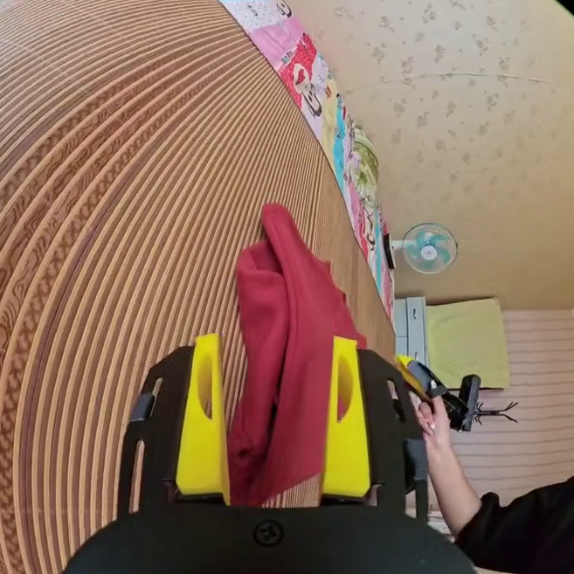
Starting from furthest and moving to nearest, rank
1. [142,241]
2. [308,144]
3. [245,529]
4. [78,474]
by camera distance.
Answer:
[308,144]
[142,241]
[78,474]
[245,529]

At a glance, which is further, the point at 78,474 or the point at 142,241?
the point at 142,241

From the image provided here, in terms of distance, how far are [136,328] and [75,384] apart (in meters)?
0.06

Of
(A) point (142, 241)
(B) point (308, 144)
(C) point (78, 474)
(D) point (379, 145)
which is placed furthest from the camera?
(D) point (379, 145)

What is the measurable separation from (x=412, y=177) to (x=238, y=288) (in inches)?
63.32

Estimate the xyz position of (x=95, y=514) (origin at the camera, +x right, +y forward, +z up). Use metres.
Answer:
(-0.140, 0.089, -0.151)

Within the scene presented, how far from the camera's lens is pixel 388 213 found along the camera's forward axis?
1699 millimetres

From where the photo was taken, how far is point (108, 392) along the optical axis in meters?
0.13

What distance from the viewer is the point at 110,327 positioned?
147 mm

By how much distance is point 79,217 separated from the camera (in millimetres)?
135

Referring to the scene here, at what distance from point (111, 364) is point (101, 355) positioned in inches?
0.40

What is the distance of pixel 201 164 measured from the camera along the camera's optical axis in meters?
0.24

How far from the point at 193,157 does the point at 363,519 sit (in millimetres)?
292

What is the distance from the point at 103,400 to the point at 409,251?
179.5cm

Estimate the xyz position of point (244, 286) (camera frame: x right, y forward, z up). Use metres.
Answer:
(-0.045, 0.261, 0.002)

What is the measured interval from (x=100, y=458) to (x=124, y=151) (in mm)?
238

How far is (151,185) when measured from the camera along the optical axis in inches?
7.36

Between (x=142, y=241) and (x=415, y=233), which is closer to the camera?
(x=142, y=241)

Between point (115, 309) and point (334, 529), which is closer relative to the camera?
point (334, 529)

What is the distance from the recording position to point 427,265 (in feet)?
5.20

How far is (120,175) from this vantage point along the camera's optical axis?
6.44 inches

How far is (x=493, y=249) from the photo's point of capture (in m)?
1.62

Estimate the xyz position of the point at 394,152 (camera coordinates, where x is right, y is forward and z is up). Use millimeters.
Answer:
(628, 1317, 829)
